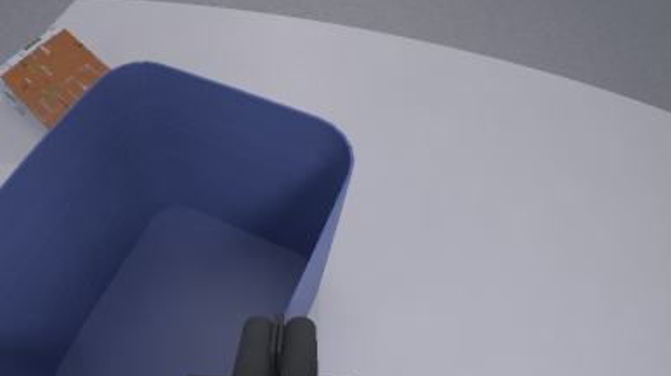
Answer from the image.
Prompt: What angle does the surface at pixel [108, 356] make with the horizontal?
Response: 0 degrees.

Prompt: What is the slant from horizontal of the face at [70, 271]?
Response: 90 degrees.

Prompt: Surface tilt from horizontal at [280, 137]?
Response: 90 degrees.

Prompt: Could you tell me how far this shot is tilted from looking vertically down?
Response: 35 degrees.

